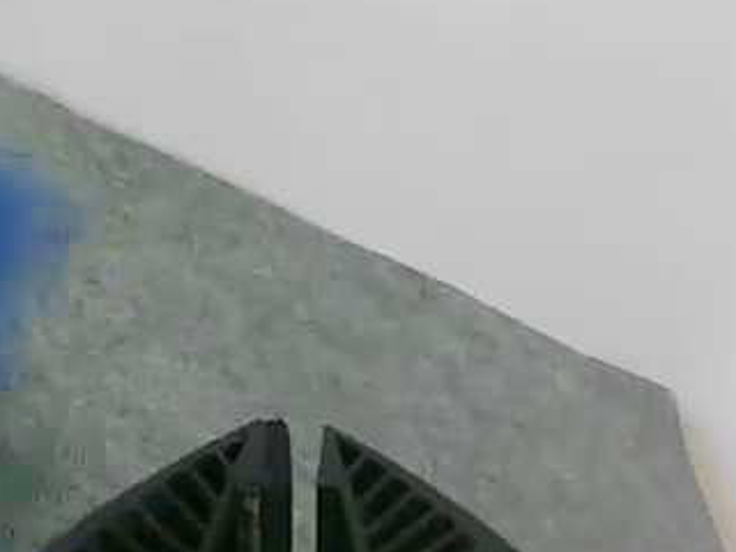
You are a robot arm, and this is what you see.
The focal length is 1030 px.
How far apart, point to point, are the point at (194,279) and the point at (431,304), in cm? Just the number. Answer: 13.6
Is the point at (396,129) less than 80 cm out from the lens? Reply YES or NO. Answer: YES
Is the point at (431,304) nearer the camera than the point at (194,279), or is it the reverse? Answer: point at (194,279)
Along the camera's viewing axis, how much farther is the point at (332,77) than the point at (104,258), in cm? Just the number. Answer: 8.0
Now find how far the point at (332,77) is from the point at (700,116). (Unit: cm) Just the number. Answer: 17.9
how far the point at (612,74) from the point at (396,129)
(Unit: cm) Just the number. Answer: 10.1
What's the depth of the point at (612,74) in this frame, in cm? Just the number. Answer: 47.3
